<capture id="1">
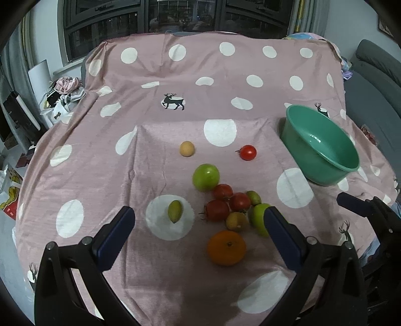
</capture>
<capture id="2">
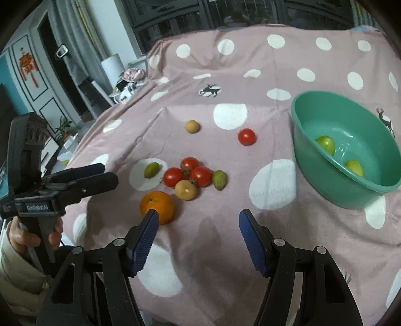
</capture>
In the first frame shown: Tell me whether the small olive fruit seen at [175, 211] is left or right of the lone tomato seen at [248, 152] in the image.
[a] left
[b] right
a
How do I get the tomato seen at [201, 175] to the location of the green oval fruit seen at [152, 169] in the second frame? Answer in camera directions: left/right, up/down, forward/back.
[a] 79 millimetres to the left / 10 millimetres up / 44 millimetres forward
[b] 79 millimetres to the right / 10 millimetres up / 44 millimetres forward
a
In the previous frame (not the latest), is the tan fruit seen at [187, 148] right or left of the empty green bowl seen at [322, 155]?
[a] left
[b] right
a
